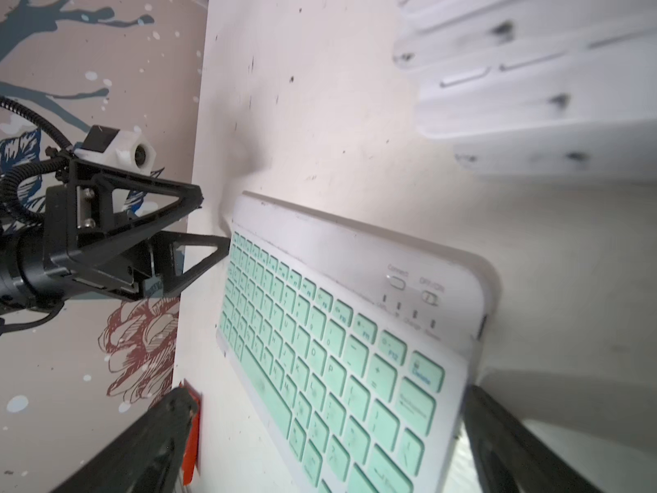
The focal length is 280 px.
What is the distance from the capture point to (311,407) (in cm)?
15.8

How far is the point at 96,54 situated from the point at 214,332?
1.532 ft

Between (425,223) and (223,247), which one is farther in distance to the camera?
(223,247)

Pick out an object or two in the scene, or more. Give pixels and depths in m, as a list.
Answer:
- mint keypad [318,341]: 0.158 m

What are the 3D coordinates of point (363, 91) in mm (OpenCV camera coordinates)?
(19, -78, 148)

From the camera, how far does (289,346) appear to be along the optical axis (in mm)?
185

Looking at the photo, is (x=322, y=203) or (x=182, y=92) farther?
(x=182, y=92)

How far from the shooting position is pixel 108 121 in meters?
0.456

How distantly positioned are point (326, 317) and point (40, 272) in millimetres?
210

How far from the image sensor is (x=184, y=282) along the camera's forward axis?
0.277m

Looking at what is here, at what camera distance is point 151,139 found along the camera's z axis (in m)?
0.495

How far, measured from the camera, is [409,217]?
0.395 feet

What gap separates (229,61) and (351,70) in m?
0.259

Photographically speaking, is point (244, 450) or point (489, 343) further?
point (244, 450)

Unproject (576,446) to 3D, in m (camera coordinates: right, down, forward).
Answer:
(0.064, 0.049, 0.073)

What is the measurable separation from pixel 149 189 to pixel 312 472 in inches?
7.77

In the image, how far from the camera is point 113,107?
1.501 feet

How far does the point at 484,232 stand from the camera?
3.76 inches
